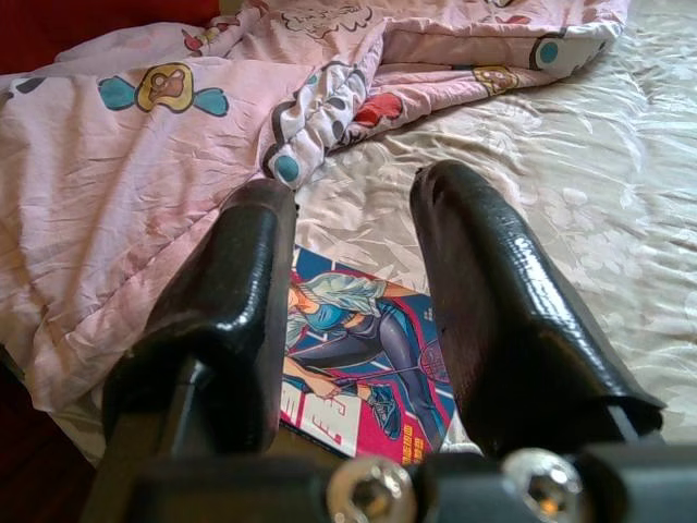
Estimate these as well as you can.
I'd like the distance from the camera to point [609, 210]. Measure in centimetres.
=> 49.1 centimetres
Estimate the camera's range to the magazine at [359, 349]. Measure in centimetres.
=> 34.8 centimetres
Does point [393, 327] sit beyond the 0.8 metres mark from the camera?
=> no
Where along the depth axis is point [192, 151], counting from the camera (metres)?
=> 0.431 metres
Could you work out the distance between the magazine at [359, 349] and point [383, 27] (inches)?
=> 18.2 inches
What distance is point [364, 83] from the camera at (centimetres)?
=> 55.3 centimetres
